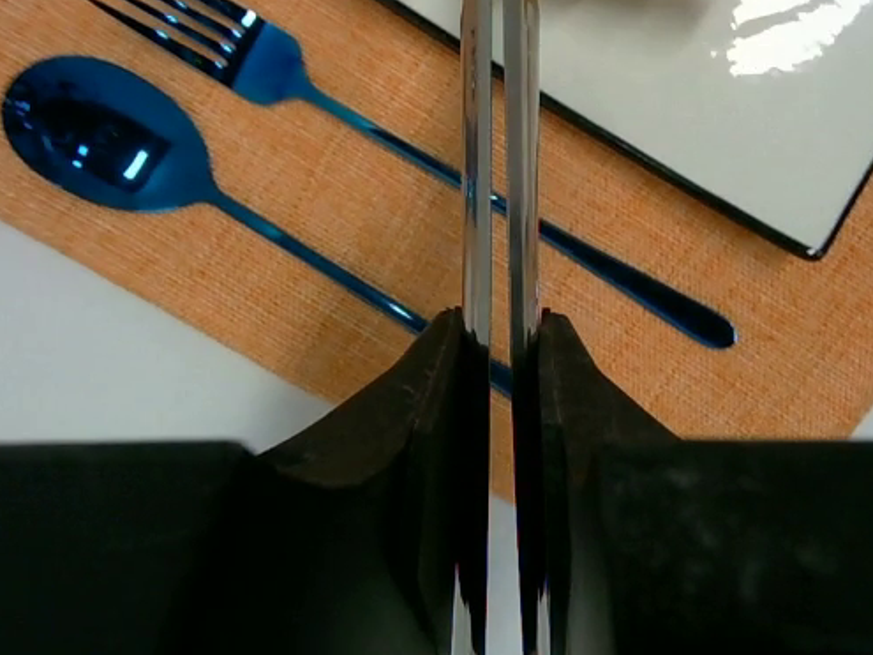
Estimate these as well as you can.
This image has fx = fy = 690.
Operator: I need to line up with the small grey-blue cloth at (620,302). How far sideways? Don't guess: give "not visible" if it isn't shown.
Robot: not visible
